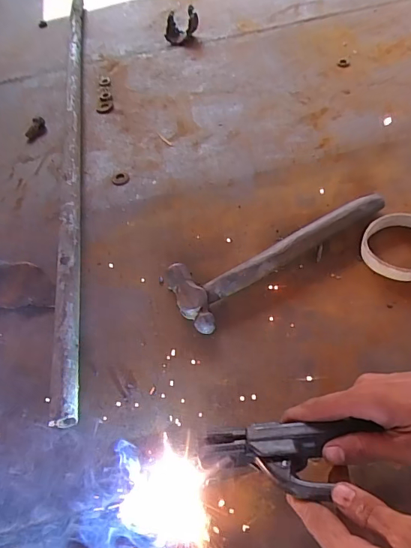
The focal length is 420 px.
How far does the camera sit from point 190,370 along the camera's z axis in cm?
43.4

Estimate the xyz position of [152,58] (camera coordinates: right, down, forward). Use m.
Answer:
(-0.102, -0.414, 0.804)

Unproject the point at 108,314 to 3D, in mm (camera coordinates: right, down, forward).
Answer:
(-113, 48, 488)

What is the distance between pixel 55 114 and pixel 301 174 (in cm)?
43.5

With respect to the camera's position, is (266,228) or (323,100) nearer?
(266,228)

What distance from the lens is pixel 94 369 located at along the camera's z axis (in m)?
0.450

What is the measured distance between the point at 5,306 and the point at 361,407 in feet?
1.306

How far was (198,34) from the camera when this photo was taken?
2.732ft

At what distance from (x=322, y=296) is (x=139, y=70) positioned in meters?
0.569

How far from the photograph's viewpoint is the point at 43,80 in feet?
2.581

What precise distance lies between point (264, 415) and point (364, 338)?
5.44 inches

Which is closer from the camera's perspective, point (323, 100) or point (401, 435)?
point (401, 435)

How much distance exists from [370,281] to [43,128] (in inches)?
22.29

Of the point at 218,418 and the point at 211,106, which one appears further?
the point at 211,106

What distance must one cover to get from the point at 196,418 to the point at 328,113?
511 mm

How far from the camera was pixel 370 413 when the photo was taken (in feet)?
1.010

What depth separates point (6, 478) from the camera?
0.383 metres

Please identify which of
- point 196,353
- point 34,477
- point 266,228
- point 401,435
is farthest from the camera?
point 266,228

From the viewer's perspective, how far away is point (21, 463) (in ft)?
1.279

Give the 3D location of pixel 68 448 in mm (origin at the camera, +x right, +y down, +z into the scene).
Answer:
(-129, 164, 394)

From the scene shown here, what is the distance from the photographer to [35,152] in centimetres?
66.8

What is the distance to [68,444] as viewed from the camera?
1.300ft

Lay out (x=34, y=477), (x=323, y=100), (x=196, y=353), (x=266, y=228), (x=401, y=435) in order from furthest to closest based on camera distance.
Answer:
1. (x=323, y=100)
2. (x=266, y=228)
3. (x=196, y=353)
4. (x=34, y=477)
5. (x=401, y=435)
